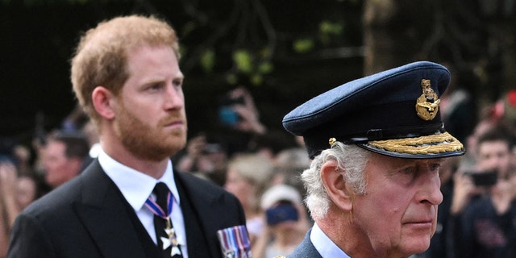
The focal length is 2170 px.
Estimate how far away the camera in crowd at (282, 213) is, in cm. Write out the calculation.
Opposite edges: (265, 216), (297, 209)
Physical size ≈ 20.8 cm
Apparent size = sqrt((297 - 265)^2 + (216 - 209)^2) = 33 px
Distance from the camera = focal length * physical size / apparent size = 2170 * 20.8 / 33 = 1367.8 cm
